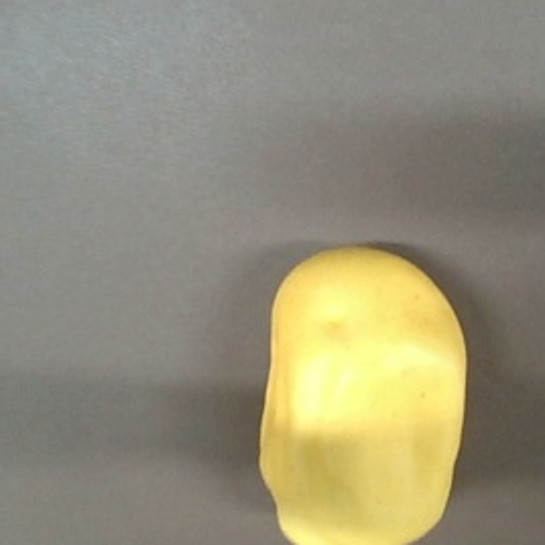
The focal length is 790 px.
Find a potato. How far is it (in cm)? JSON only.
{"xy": [362, 403], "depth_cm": 20.7}
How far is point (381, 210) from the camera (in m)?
0.24
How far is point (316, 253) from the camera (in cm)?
24.7
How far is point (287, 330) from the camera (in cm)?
21.3
